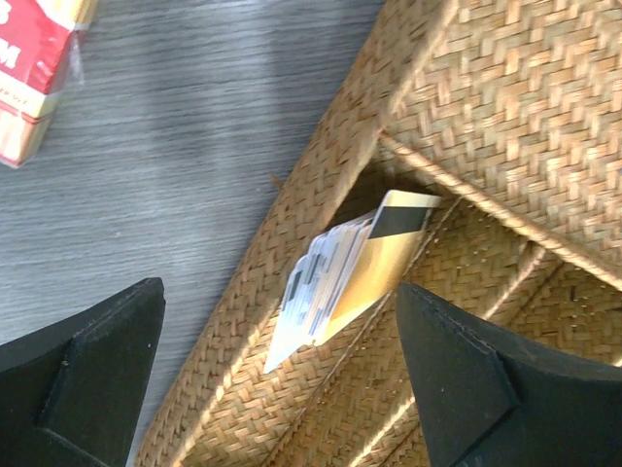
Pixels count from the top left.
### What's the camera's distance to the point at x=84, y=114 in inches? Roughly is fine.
7

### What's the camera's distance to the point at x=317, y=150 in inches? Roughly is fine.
7

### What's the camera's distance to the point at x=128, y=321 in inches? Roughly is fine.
4

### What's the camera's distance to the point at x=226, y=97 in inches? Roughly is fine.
7

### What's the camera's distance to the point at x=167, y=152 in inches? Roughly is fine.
7

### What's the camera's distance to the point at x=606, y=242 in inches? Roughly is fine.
10

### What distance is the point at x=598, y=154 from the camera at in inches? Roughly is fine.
9

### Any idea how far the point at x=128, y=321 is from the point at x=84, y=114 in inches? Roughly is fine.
4

